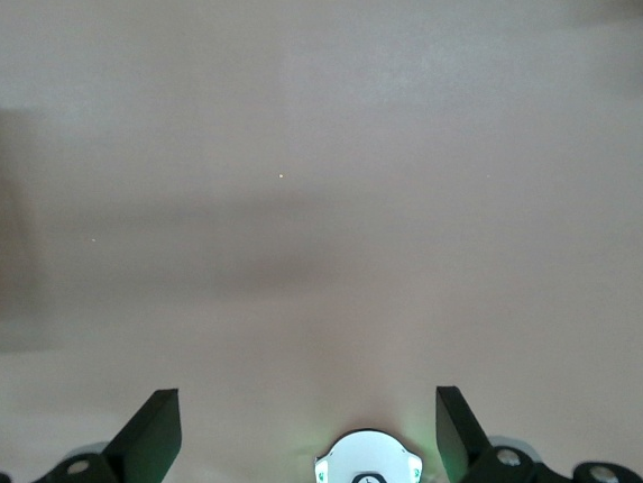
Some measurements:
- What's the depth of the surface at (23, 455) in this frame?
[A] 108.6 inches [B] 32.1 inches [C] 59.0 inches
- [B]
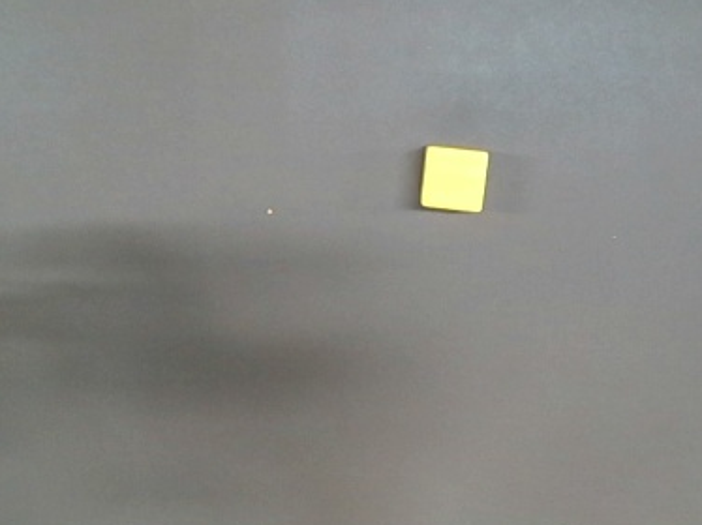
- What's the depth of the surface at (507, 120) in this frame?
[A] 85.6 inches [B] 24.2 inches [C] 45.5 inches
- [B]
